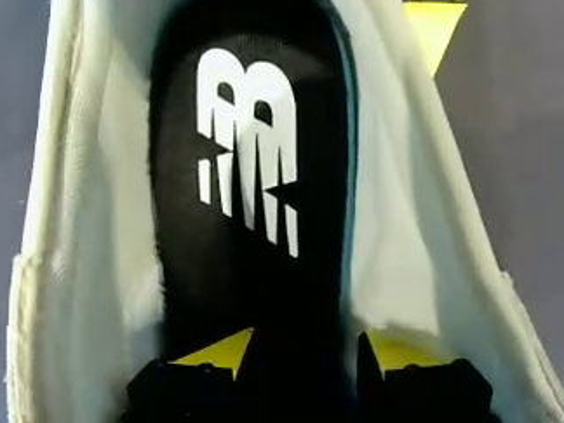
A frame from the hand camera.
> Would the spot at pixel column 542, row 110 be more than 0.28 m from the camera in this shot? Return a boolean.
false
> Estimate the camera's range to the spot at pixel column 14, row 251. Answer in a sentence.
The range from the camera to the spot at pixel column 14, row 251 is 0.170 m.
> In this image, which is closer: the spot at pixel column 402, row 107 or the spot at pixel column 437, row 42? Answer in a sentence.
Between the spot at pixel column 402, row 107 and the spot at pixel column 437, row 42, the one that comes first in depth is the spot at pixel column 402, row 107.
> Distance from camera to the spot at pixel column 523, row 89: does it exceed 0.05 m? Return a boolean.
true
> Please determine how far apart the spot at pixel column 523, row 89 and the spot at pixel column 528, row 131 are. Answer in a sentence.
The distance from the spot at pixel column 523, row 89 to the spot at pixel column 528, row 131 is 0.018 m.
